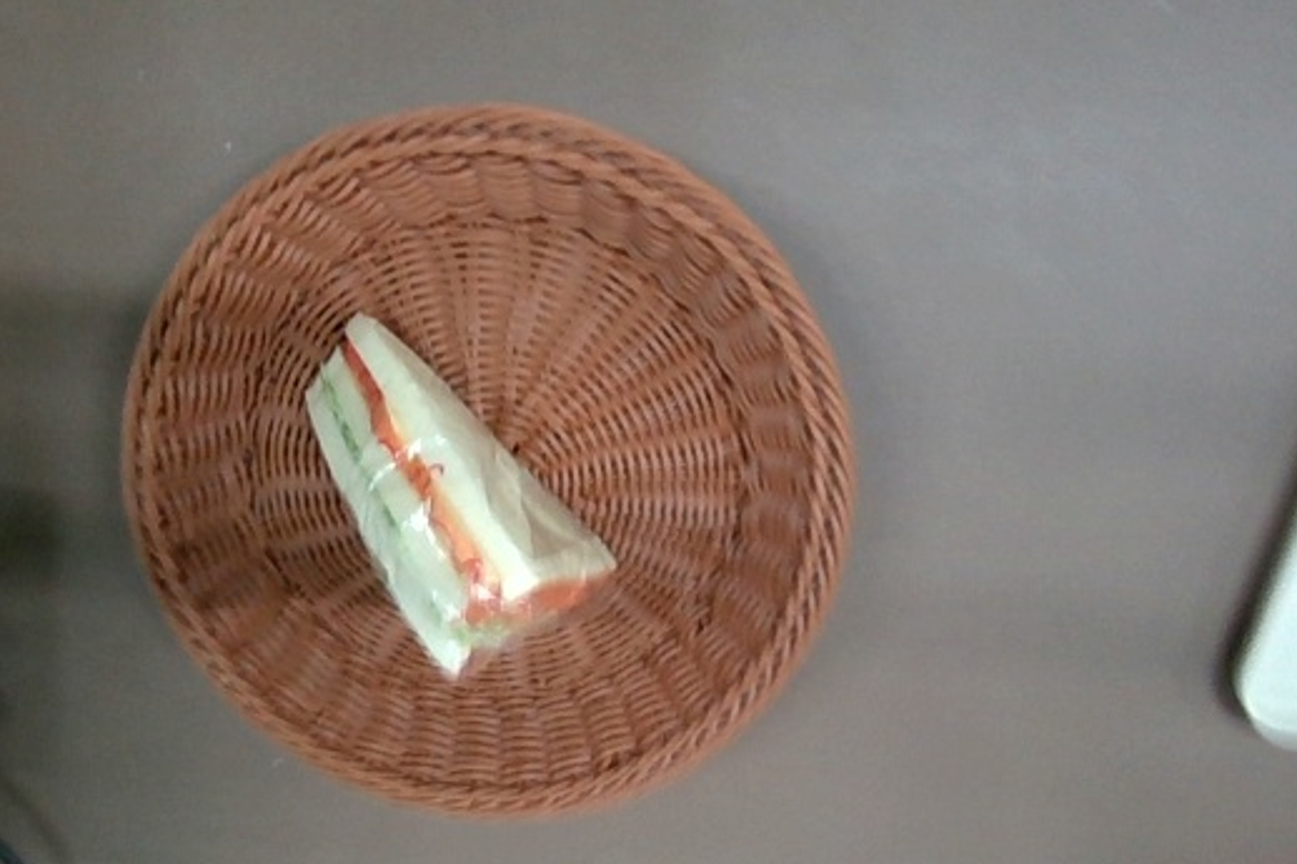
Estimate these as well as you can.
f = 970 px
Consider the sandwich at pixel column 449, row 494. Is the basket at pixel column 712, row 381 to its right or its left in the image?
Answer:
right
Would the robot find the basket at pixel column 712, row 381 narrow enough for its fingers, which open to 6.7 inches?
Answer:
nope
